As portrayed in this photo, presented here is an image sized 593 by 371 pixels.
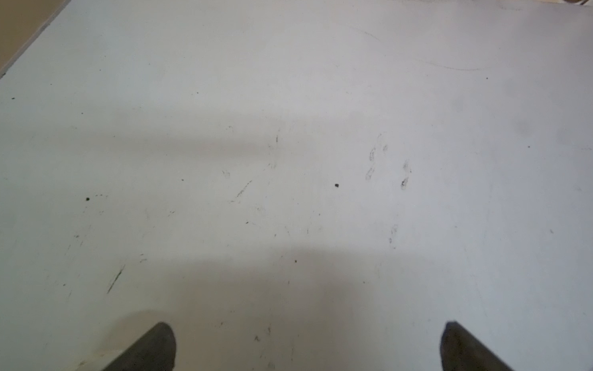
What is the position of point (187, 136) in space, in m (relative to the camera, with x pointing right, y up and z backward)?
(-0.082, 0.035, -0.207)

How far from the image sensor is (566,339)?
0.447 feet

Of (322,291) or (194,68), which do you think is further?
(194,68)

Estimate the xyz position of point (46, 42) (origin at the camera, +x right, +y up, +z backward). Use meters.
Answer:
(-0.236, 0.126, -0.263)

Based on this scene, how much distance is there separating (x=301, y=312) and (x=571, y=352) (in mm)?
144

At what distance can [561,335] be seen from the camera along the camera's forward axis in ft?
0.450

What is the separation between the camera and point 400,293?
148 millimetres

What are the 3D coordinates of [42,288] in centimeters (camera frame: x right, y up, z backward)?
(-13.9, -5.2, -15.3)

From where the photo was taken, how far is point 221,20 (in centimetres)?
29.3

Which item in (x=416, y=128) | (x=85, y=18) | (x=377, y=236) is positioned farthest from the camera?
(x=85, y=18)

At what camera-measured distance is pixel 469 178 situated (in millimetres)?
188

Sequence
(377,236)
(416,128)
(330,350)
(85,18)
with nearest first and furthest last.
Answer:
1. (330,350)
2. (377,236)
3. (416,128)
4. (85,18)

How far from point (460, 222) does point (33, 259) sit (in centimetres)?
25.9

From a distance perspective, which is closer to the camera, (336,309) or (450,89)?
(336,309)

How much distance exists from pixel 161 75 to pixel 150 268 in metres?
0.164

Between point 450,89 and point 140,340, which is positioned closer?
point 140,340

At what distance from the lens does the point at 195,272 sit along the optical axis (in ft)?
0.515

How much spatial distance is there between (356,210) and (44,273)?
0.184 m

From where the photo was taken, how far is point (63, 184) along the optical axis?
185 millimetres

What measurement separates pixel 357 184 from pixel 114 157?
174mm

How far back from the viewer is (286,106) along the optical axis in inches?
8.84

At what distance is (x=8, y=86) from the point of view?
0.756 feet

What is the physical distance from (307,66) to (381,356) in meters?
0.224
